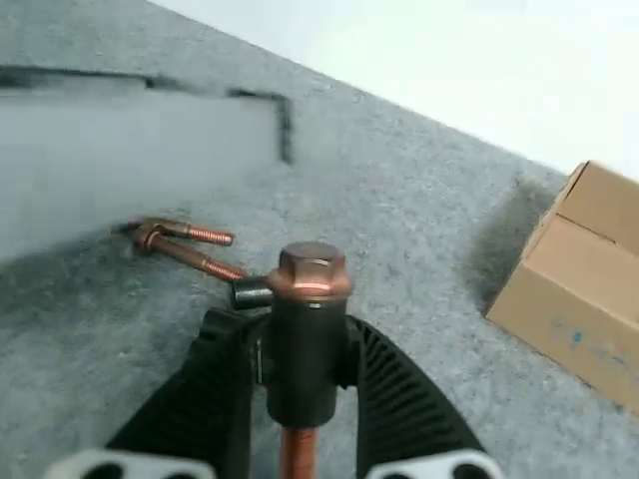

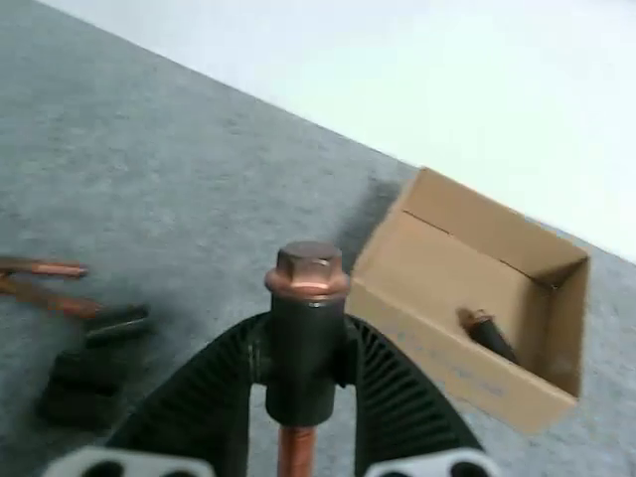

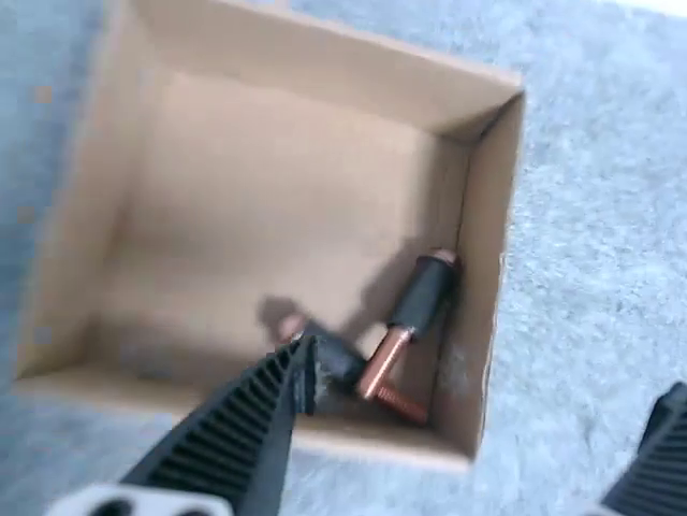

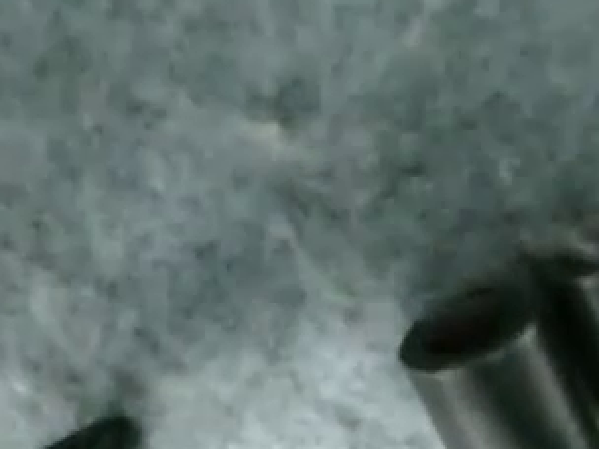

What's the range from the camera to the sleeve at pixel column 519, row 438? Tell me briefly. That's 10.5 centimeters.
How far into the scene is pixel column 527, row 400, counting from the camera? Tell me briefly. Depth: 10.4 centimeters.
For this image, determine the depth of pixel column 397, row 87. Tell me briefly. It's roughly 10.5 centimeters from the lens.
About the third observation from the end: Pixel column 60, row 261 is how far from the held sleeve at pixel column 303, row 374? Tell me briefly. 24.6 centimeters
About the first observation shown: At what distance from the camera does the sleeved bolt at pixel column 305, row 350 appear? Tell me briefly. That's 10.9 centimeters.
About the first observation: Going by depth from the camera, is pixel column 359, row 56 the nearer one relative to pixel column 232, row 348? nope
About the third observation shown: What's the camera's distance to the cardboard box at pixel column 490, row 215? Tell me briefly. It's roughly 19.9 centimeters from the lens.
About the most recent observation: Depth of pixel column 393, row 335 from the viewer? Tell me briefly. 11.3 centimeters or so.
